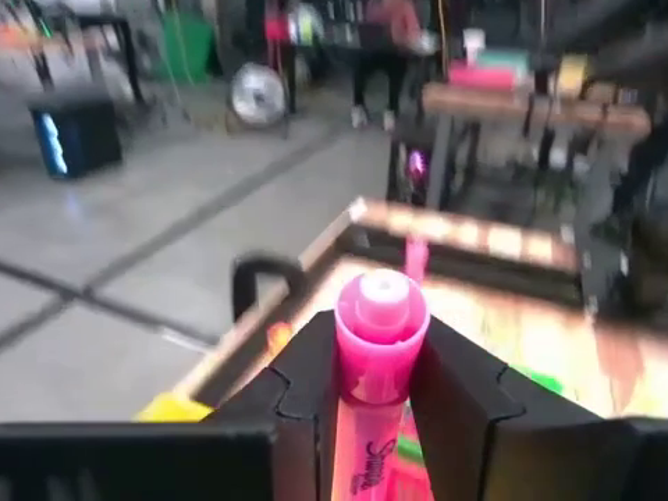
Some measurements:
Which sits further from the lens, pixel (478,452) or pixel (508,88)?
pixel (508,88)
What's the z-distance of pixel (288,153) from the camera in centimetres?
366.8cm
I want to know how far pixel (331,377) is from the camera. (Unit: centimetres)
7.3cm
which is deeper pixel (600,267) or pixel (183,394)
pixel (600,267)
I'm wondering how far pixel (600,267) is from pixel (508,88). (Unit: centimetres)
132.2cm
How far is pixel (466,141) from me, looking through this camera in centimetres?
271.6cm
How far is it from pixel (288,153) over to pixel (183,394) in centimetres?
341.7cm
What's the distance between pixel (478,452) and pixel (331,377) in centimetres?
2.4cm
